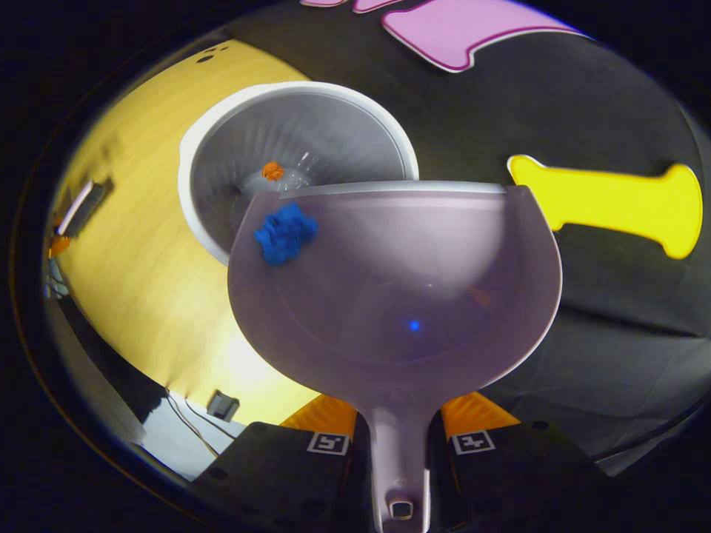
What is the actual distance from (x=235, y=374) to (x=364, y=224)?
397 mm

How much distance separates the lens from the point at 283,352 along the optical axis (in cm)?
12.8

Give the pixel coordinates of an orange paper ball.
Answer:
(272, 171)

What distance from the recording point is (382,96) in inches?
12.53

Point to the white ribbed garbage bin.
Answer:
[218, 156]

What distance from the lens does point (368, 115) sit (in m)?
0.222

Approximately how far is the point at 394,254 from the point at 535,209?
0.364 ft

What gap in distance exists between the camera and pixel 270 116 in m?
0.213

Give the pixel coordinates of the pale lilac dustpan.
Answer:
[395, 296]

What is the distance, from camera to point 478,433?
0.057m

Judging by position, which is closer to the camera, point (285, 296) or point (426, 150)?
point (285, 296)

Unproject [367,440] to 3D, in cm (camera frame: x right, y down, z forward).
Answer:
(0.1, 7.9, 7.1)

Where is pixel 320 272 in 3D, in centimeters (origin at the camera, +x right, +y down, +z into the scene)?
(-2.7, 0.5, 17.8)

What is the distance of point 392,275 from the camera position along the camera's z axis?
0.174 metres

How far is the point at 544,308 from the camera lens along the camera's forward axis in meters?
0.100

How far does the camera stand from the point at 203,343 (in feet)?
1.098

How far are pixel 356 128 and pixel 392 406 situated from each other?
30.7cm

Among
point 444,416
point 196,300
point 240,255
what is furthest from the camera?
point 196,300

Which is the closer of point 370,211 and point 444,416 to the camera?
point 444,416

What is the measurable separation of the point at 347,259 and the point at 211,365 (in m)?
0.368

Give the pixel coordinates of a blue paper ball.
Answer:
(283, 232)
